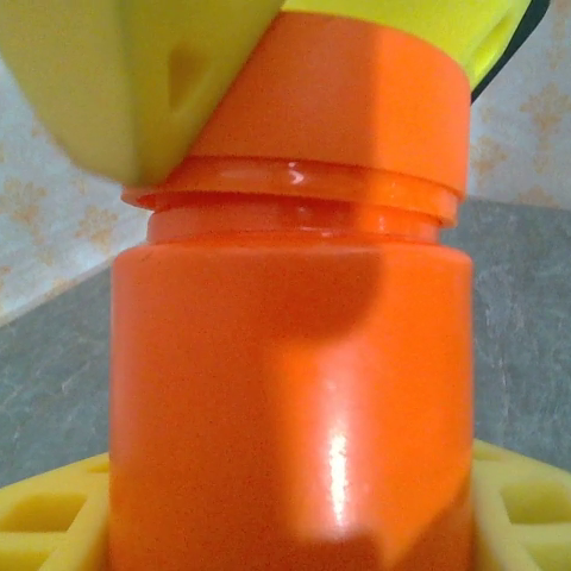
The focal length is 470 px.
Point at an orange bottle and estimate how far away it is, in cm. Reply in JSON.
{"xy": [292, 389], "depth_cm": 5.2}
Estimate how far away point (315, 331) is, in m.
0.052
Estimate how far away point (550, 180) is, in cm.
58.5
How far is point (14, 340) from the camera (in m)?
0.450
